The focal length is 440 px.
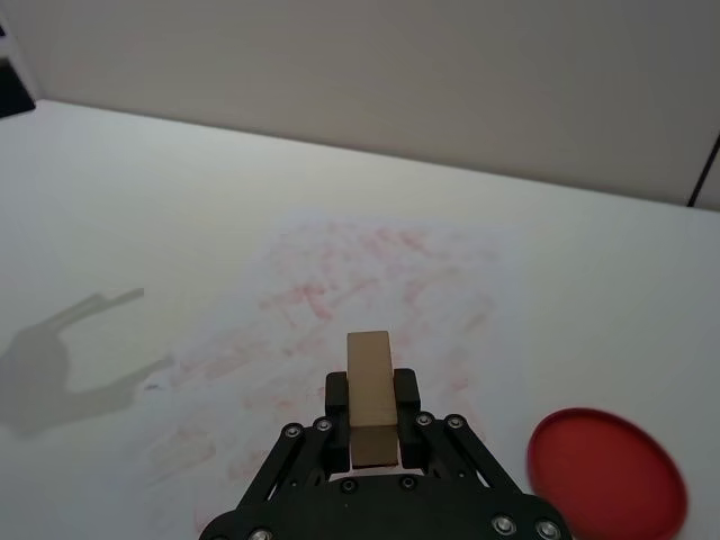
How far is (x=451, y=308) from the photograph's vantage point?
29.7 cm

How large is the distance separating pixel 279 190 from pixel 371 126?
5.02 inches

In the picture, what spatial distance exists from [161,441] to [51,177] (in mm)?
408

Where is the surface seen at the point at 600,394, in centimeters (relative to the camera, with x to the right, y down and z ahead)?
(13.2, 6.8, 23.9)

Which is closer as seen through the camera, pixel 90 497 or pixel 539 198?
pixel 90 497

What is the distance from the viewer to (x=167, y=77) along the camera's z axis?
0.577 m

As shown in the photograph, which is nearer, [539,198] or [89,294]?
[89,294]

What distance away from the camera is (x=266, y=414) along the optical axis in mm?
237

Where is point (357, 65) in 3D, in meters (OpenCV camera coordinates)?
(-0.001, -0.207, 0.447)

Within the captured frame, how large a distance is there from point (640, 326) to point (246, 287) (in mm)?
263

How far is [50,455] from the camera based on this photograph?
0.221m

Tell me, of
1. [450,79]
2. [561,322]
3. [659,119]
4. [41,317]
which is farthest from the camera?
[450,79]

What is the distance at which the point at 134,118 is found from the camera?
2.081 ft

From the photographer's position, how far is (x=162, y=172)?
19.11 inches

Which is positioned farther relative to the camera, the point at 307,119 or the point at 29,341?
the point at 307,119

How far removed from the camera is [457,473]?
0.125m

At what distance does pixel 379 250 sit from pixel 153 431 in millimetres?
200

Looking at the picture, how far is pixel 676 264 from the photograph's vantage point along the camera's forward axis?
317mm

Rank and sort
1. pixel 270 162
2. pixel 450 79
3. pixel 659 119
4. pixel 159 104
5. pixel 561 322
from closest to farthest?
pixel 561 322 < pixel 659 119 < pixel 450 79 < pixel 270 162 < pixel 159 104

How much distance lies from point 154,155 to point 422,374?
0.434 metres

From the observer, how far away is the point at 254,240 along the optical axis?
37.1 centimetres

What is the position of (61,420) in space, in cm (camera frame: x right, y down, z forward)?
(-16.0, 8.1, 23.7)

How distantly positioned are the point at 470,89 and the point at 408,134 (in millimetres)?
80
